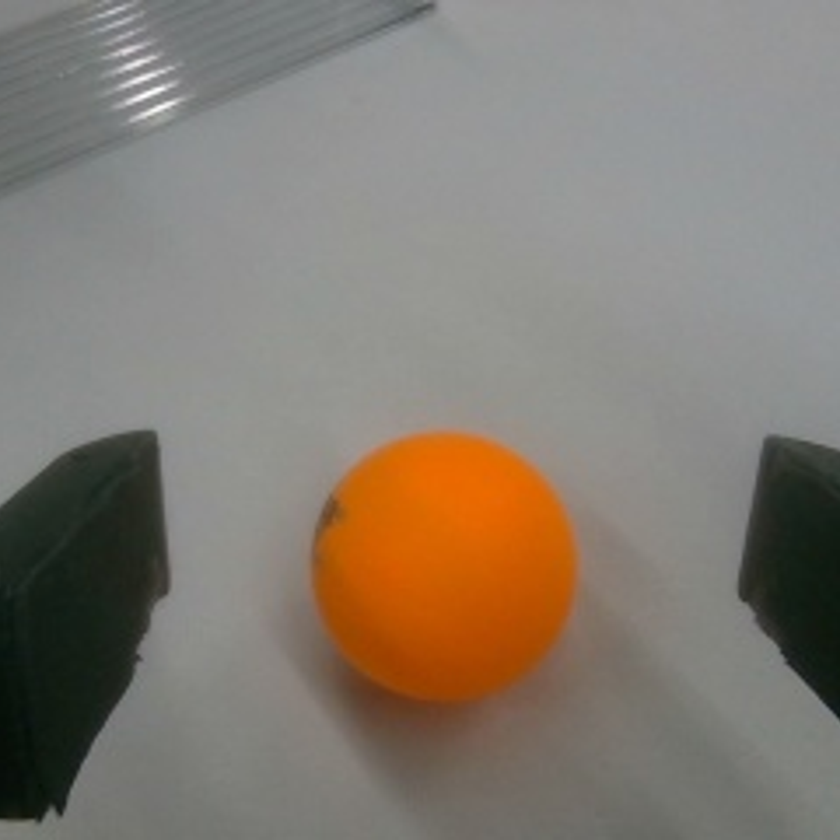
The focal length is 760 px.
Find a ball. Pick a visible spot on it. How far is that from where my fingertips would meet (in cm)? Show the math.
Where the fingertips would meet: at (443, 464), depth ≈ 11.2 cm
Ball: at (442, 565), depth ≈ 10.1 cm
Ahead = object depth − fingertip depth = 10.1 − 11.2 = -1.1 cm
Right of the fingertips ≈ -0.1 cm
Down from the fingertips ≈ 1.3 cm
Straight-line distance = √(ahead² + right² + down²) = √((-1.1)² + (-0.1)² + 1.3²) = 1.7 cm
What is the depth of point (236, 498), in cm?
15.2
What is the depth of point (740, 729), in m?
0.120
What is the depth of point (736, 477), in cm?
14.8
